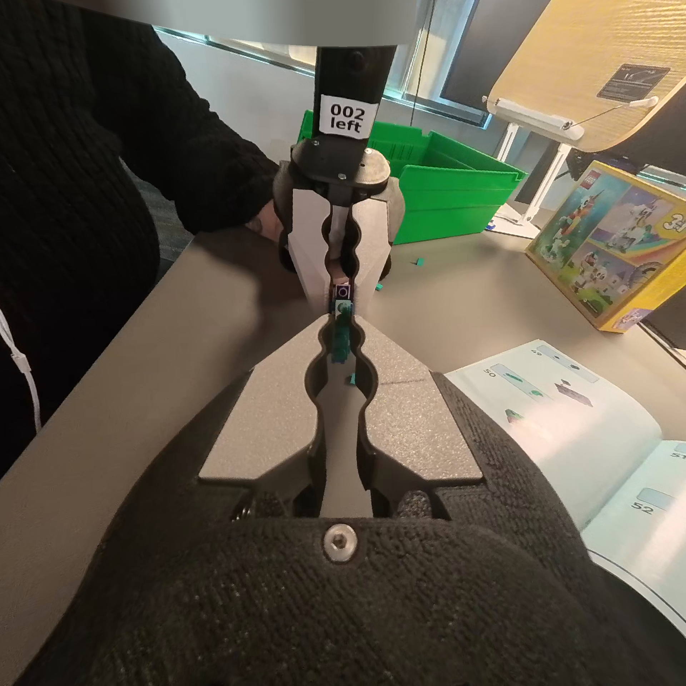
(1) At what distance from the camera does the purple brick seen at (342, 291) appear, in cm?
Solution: 15.7 cm.
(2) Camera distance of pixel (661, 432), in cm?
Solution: 24.6 cm.
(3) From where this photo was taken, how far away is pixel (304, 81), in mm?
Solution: 2196 mm.
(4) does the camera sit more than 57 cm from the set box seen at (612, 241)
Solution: No.
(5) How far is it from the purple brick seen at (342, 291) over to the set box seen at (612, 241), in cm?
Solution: 39.7 cm.
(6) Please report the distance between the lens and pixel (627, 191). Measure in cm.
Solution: 34.6 cm.
